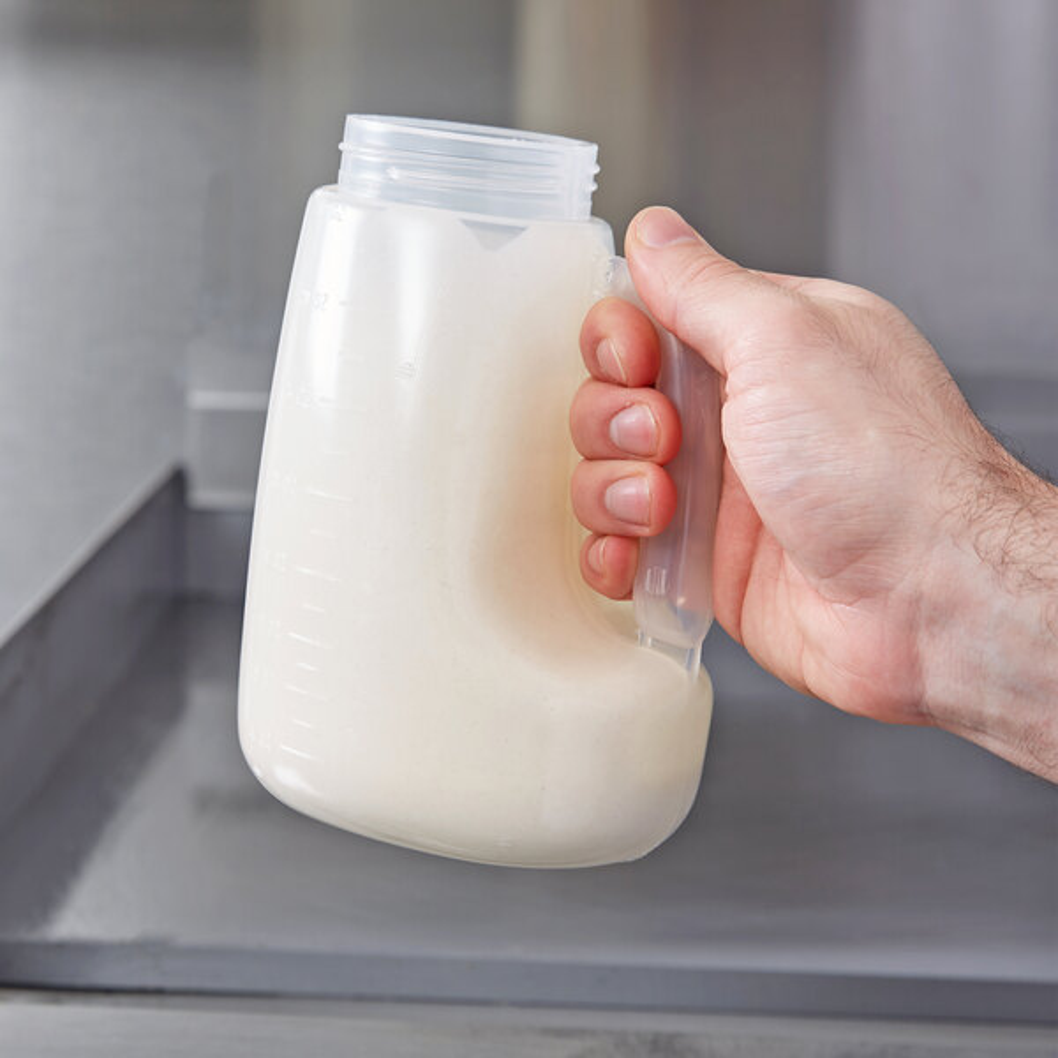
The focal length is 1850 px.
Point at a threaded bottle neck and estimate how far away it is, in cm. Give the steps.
Location: (468, 168)
Edge pixels: (342, 152), (595, 184)
Size in the image = √((595 − 342)² + (184 − 152)²) = 255 px
Physical size ≈ 6.7 cm
Distance = focal length × physical size / size in the image = 1850 × 6.7 / 255 = 48.6 cm
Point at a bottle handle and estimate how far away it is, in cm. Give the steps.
Location: (697, 501)
Edge pixels: (623, 258), (693, 674)
Size in the image = √((693 − 623)² + (674 − 258)²) = 422 px
Physical size ≈ 11.9 cm
Distance = focal length × physical size / size in the image = 1850 × 11.9 / 422 = 52.2 cm
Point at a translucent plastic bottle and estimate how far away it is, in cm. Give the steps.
Location: (462, 524)
Edge pixels: (420, 122), (499, 863)
Size in the image = √((499 − 420)² + (863 − 122)²) = 745 px
Physical size ≈ 19.7 cm
Distance = focal length × physical size / size in the image = 1850 × 19.7 / 745 = 48.9 cm
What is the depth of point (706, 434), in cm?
52.6
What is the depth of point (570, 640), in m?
0.507
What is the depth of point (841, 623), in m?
0.592
